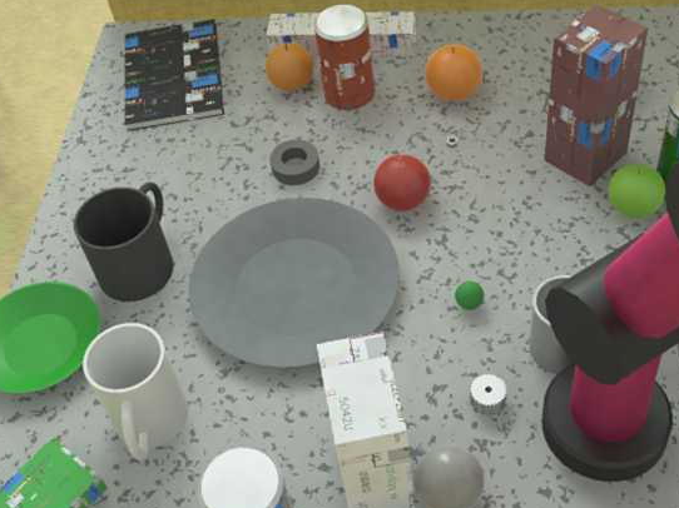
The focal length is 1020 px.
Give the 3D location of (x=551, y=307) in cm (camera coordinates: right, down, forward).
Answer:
(17.5, 4.4, 84.3)

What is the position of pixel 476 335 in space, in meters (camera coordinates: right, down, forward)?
(0.143, 0.086, 1.069)

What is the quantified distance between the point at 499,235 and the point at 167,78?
507mm

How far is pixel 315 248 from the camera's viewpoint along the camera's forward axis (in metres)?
1.160

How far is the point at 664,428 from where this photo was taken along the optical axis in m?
0.944

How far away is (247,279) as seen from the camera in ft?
3.744

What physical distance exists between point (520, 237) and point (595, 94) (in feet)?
0.583

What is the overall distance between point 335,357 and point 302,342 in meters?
0.192

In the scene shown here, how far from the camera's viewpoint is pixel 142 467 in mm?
1012

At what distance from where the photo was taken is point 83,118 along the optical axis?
1.343m

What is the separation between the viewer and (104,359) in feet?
3.291

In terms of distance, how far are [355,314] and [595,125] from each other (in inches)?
13.04

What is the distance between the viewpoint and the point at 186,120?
4.327 ft

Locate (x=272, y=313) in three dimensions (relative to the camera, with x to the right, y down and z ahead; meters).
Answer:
(-0.073, 0.065, 1.109)

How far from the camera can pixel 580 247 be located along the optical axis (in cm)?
112.8

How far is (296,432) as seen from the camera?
40.13 inches

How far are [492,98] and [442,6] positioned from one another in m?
0.245
